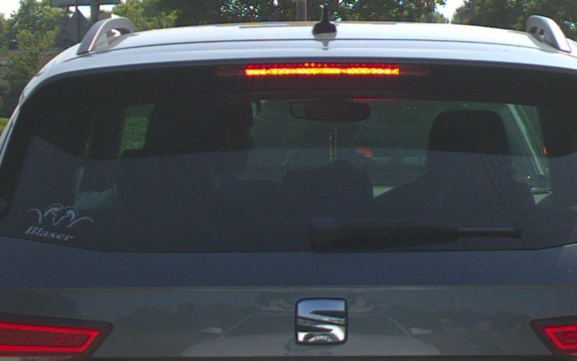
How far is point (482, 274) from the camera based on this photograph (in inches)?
157

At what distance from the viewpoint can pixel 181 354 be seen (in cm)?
399

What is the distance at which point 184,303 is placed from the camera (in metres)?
3.96

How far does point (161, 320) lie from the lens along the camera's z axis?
401cm

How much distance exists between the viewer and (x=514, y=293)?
4.05m

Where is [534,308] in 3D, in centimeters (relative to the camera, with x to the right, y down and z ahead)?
(44, 23, 399)

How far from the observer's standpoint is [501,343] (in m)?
3.97

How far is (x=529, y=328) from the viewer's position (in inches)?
157

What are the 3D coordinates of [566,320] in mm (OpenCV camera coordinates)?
(495, 248, 4031)

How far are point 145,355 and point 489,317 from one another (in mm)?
606

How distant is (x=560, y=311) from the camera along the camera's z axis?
395 cm

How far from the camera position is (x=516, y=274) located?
13.3 ft

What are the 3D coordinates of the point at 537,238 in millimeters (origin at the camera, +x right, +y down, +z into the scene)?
(432, 100, 3919)
